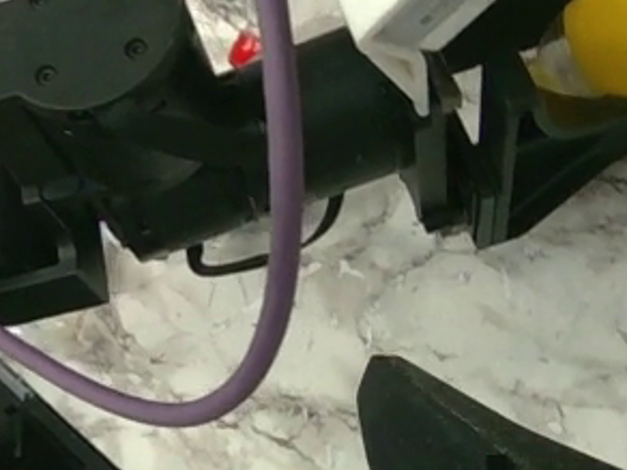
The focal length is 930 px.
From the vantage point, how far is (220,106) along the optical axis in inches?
11.54

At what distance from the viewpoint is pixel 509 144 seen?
30.6 centimetres

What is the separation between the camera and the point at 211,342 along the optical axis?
542 mm

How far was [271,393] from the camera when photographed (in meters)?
0.504

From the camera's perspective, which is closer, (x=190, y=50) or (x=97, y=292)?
(x=190, y=50)

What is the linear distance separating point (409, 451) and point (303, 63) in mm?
215

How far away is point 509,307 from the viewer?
0.421 m

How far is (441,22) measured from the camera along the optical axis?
0.264m

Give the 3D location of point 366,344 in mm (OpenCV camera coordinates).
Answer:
(24, 54, 469)

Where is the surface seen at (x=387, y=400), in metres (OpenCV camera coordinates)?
(0.010, 0.024, 0.139)

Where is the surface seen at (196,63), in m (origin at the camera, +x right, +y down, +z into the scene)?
(-0.035, -0.050, 0.272)

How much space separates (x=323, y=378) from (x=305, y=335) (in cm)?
2.6

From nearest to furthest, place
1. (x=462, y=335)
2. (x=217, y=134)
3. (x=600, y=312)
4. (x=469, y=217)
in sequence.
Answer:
(x=217, y=134)
(x=469, y=217)
(x=600, y=312)
(x=462, y=335)

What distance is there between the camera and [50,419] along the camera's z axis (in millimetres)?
640

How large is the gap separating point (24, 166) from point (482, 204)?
15.7cm

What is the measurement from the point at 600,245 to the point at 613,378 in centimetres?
5.3

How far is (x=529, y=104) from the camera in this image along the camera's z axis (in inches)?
11.53

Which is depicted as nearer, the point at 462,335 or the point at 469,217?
the point at 469,217

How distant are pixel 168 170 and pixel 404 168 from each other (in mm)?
89

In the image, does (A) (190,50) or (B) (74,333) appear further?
(B) (74,333)

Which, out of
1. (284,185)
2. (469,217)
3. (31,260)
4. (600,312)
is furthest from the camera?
(600,312)

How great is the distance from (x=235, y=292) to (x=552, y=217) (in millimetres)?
191

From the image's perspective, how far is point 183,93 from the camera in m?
0.270
